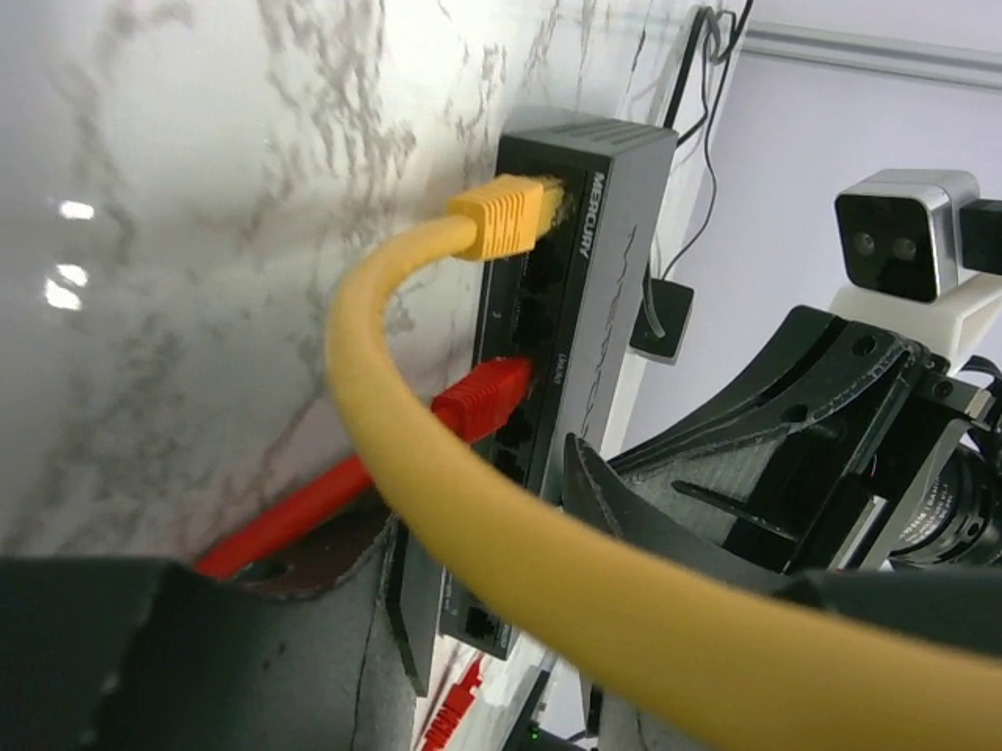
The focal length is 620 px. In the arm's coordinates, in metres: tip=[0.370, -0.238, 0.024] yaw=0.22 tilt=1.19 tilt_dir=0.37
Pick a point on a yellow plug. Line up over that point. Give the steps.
Yellow plug: pixel (512, 210)
Spot straight below the gripper: (442, 436)
Offset right in the picture ≈ 0.006 m
Offset up in the picture ≈ 0.061 m
Picture right, in the arm's axes = (cos(yaw), sin(yaw)) = (cos(0.22), sin(0.22)) = (0.976, 0.218)
Picture up, in the arm's axes = (-sin(yaw), cos(yaw)) = (-0.218, 0.976)
Move = offset right · picture right + offset up · picture up = 0.006 · (0.976, 0.218) + 0.061 · (-0.218, 0.976) = (-0.007, 0.061) m
New position = tip + move = (0.370, -0.238) + (-0.007, 0.061) = (0.363, -0.177) m
Length of the move = √((-0.007)² + 0.061²) = 0.061 m
Already lined up (within 0.02 m)? 0.061 ≥ 0.02, so no
